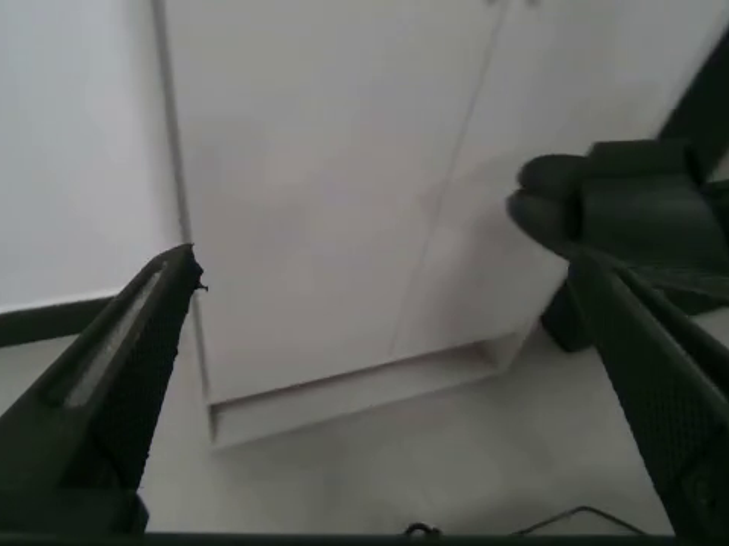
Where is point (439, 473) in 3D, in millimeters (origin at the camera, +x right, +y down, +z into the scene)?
(100, 273, 674)

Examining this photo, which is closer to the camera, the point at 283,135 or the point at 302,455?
the point at 283,135

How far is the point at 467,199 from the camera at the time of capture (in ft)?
1.539

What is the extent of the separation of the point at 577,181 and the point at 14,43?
512 mm

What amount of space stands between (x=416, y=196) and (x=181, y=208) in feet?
0.657

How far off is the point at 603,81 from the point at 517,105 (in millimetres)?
90

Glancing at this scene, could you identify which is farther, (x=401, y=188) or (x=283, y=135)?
(x=401, y=188)

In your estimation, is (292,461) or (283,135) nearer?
(283,135)

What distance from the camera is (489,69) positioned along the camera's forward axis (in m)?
0.380

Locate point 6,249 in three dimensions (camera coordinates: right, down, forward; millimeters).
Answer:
(-438, -29, 585)

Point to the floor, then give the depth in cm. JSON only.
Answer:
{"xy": [362, 470], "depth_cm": 65.8}

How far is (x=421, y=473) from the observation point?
0.669 metres

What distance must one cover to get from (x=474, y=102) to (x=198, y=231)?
0.778 ft

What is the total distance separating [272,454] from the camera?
0.651 m

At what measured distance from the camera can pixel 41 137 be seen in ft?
1.698

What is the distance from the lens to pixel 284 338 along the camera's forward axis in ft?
1.687

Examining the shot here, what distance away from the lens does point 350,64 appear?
329 mm

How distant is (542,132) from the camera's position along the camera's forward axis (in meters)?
0.451

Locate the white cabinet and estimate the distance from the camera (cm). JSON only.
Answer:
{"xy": [318, 182], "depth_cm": 38.6}
